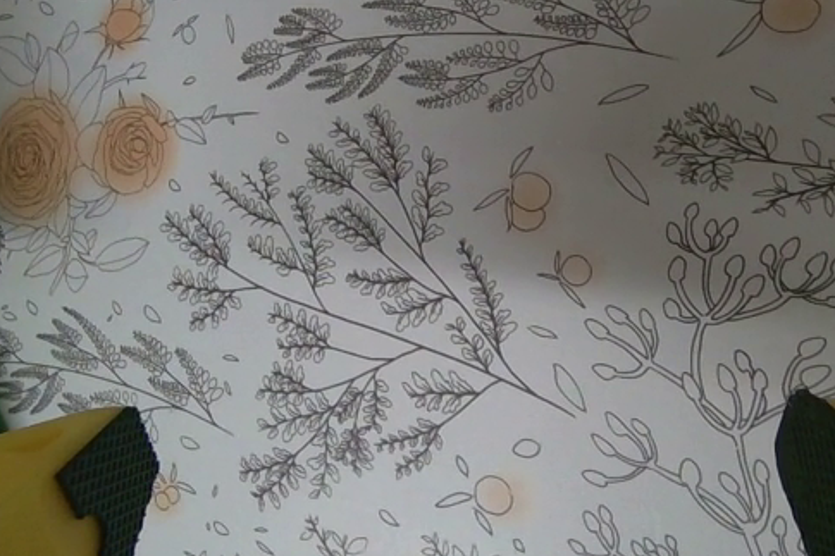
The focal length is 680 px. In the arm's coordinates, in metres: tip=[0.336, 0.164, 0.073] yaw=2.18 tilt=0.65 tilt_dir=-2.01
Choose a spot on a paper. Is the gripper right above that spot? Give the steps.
Paper: pixel (439, 135)
Going straight down, the gripper lands at: (562, 365)
Gap right in the image ~ -0.027 m
Gap up in the image ~ 0.053 m
Image right, in the arm's axes = (cos(yaw), sin(yaw)) = (cos(2.18), sin(2.18)) = (-0.572, 0.820)
Image up, in the arm's axes = (-sin(yaw), cos(yaw)) = (-0.820, -0.572)
Move = gap right * image right + gap up * image up = -0.027 * (-0.572, 0.820) + 0.053 * (-0.820, -0.572) = (-0.028, -0.052) m
New position = tip + move = (0.336, 0.164) + (-0.028, -0.052) = (0.308, 0.112) m
Distance to move = sqrt((-0.028)**2 + (-0.052)**2) = 0.059 m
Lined up (within 0.02 m)? 0.059 >= 0.02, so no
